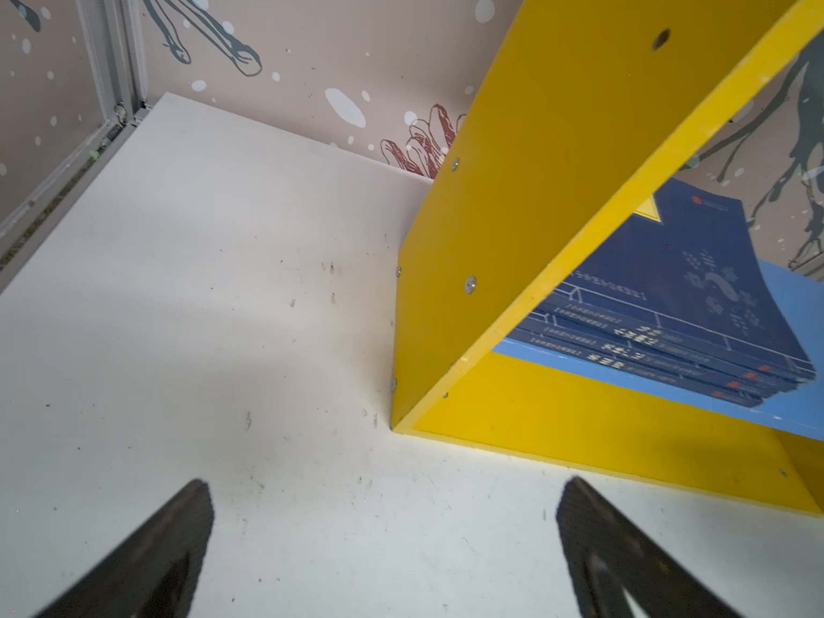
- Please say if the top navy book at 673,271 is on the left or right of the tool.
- right
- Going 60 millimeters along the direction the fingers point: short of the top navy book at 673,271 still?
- yes
